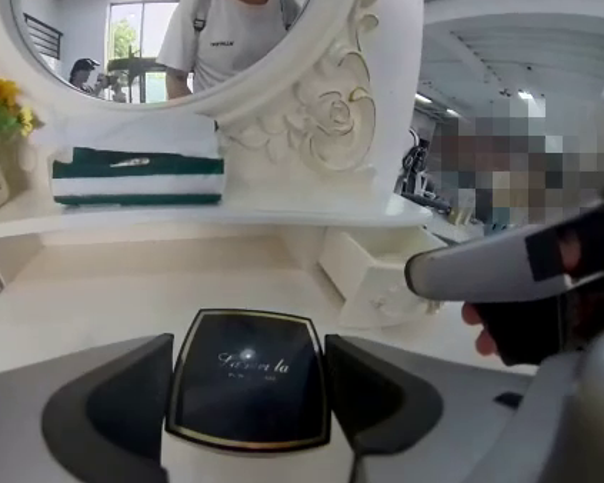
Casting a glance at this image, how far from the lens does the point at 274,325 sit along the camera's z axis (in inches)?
3.98

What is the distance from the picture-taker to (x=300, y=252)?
0.931 feet

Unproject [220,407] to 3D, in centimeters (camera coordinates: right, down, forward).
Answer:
(-2.8, 6.6, 6.9)

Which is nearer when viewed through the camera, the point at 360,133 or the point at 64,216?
the point at 64,216

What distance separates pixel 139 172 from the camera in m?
0.136

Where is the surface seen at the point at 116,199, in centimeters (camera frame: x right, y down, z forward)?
(-15.5, -3.6, 13.8)

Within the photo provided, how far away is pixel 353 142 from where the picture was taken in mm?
326

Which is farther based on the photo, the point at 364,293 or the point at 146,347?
the point at 364,293

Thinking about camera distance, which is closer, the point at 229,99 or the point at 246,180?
the point at 229,99

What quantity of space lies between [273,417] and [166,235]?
0.277 metres

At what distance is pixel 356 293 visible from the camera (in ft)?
0.618

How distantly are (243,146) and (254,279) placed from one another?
17.3 centimetres

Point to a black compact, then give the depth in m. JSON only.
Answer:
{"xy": [246, 372], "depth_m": 0.082}

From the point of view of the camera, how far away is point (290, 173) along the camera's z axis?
12.12 inches

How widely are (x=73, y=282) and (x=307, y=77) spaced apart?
1.271ft

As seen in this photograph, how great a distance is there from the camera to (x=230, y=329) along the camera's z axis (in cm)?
9.4

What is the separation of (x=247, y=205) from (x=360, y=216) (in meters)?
0.117

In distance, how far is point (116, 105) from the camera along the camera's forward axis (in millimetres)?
163
